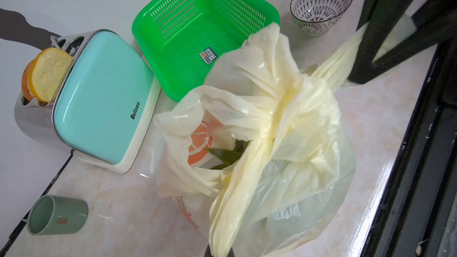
What's the as-the-crow-flies distance from the bright green perforated plastic basket at (202, 39) to the patterned bowl at (319, 15) in inches? Answer in a sentence.
=> distance from the bright green perforated plastic basket to the patterned bowl is roughly 11.8 in
The sage-green ceramic mug: how wide in inches? Answer in a sentence.
=> The width across the sage-green ceramic mug works out to 3.2 in.
How distant is the mint-green toaster at (101, 98) from the sage-green ceramic mug at (57, 215) in inches? Answer in a sentence.
=> The 3D distance between the sage-green ceramic mug and the mint-green toaster comes to 10.1 in.
Which is at less depth: the sage-green ceramic mug or the twisted knot? Answer in a sentence.
=> Checking the sage-green ceramic mug against the twisted knot, the one with less depth is the twisted knot.
Checking: how far is the cream marble-look tabletop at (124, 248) from my camera right now in inches? Answer in a sentence.
=> The camera depth at the cream marble-look tabletop is 15.3 in.
